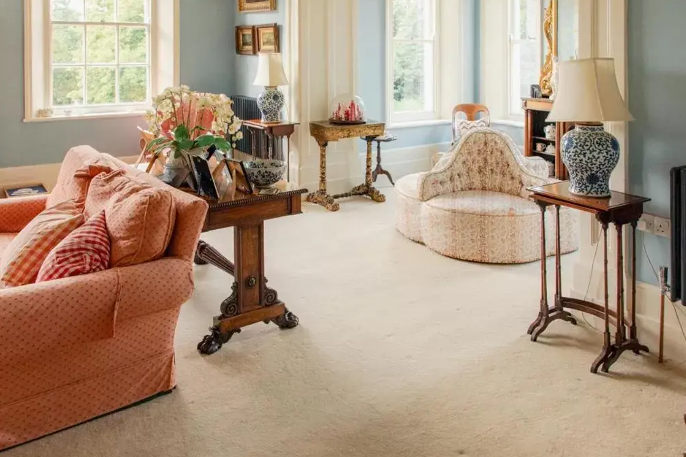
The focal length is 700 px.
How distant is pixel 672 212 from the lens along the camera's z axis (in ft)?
10.5

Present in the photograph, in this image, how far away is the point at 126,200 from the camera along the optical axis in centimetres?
286

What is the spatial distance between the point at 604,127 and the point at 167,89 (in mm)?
2352

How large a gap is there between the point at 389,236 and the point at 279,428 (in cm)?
323

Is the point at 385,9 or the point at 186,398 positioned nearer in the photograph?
the point at 186,398

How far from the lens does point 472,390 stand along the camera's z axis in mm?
3144

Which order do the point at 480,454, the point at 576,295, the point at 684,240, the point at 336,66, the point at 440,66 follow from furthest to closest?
the point at 440,66 > the point at 336,66 > the point at 576,295 > the point at 684,240 > the point at 480,454

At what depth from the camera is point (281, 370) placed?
11.0 feet

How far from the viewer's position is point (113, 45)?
765 centimetres

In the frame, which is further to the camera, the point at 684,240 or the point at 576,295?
the point at 576,295

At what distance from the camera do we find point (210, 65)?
7.98m

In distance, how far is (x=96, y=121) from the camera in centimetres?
742

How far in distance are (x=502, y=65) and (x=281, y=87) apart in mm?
2916

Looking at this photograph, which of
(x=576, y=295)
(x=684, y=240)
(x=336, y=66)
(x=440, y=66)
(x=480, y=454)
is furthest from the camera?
(x=440, y=66)

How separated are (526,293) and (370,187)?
10.3 feet

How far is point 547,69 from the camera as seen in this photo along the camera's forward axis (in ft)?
24.9

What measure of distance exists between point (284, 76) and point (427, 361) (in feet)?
13.3

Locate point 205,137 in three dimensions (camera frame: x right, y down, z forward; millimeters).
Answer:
(-699, -462, 3542)

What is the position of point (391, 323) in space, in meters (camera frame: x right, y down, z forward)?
(0.27, 0.54, 3.95)

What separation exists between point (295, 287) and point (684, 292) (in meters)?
2.32

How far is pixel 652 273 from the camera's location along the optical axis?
349 cm

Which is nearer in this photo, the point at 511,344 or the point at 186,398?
the point at 186,398

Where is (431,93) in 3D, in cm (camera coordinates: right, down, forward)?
(111, -169, 881)
